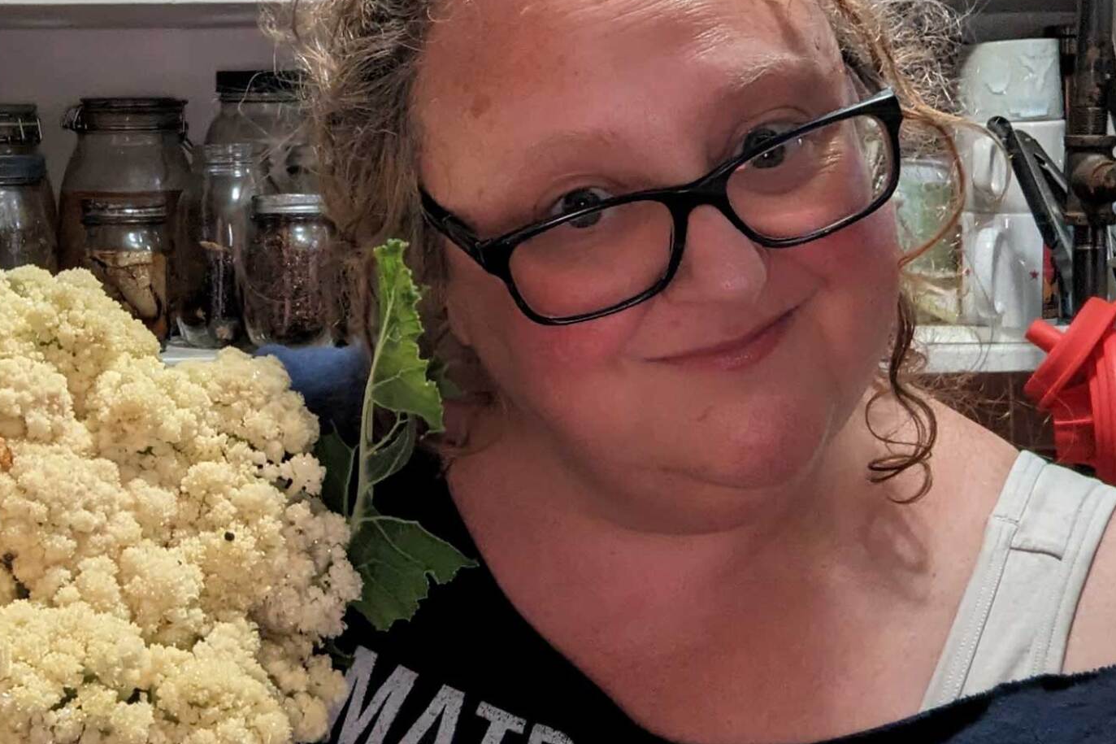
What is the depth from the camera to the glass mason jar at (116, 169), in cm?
161.7
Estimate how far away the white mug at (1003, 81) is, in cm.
157.8
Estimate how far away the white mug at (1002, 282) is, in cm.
154.8
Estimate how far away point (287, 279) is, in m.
1.507
